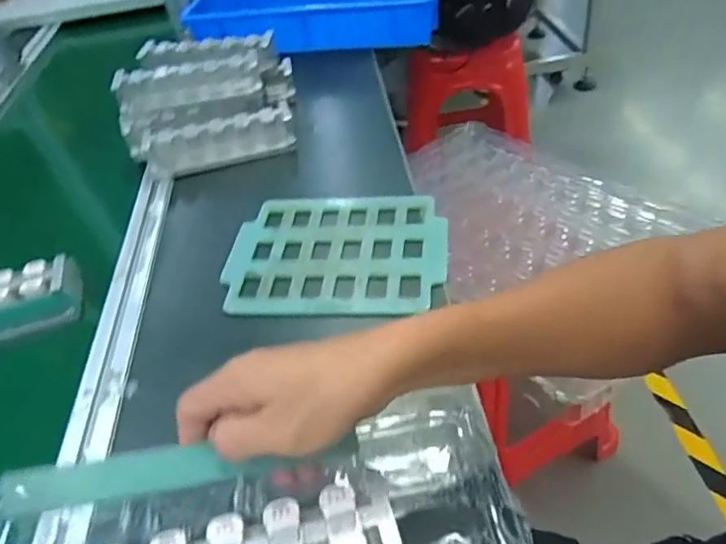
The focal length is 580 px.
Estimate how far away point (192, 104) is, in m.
0.749
